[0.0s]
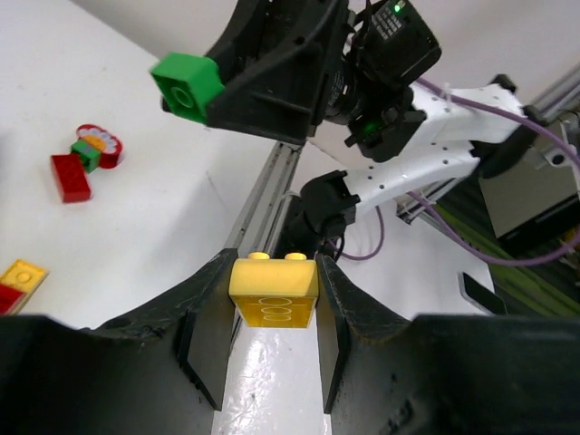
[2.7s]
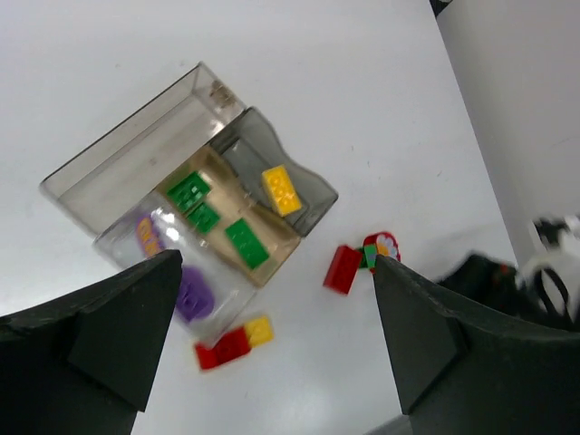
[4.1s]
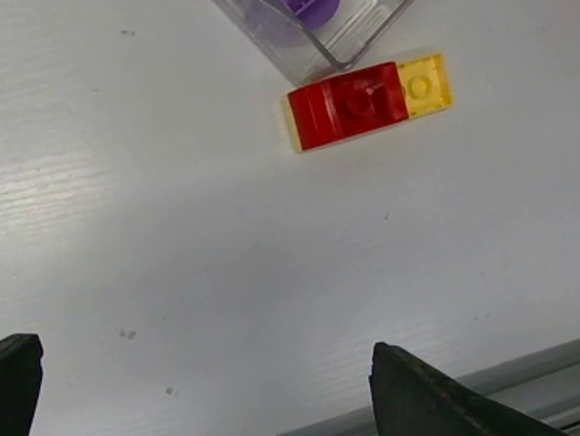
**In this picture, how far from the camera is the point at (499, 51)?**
Somewhere near 39 cm.

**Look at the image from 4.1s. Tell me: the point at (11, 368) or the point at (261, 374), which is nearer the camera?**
The point at (11, 368) is closest.

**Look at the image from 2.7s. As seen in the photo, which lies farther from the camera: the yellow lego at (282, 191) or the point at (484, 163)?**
The point at (484, 163) sits farther back.

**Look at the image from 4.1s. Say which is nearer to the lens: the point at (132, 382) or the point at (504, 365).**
The point at (132, 382) is in front.

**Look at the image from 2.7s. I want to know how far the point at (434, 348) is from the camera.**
It's about 9 cm away.

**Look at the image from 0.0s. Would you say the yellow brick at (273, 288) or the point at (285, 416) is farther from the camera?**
It's the point at (285, 416).

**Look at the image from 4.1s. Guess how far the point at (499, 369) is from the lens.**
It's roughly 40 cm from the lens.

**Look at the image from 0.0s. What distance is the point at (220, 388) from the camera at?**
It's 12 cm away.

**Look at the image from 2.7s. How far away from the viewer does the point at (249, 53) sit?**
Roughly 53 cm.

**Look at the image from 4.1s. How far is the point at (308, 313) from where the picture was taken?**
About 36 cm from the camera.

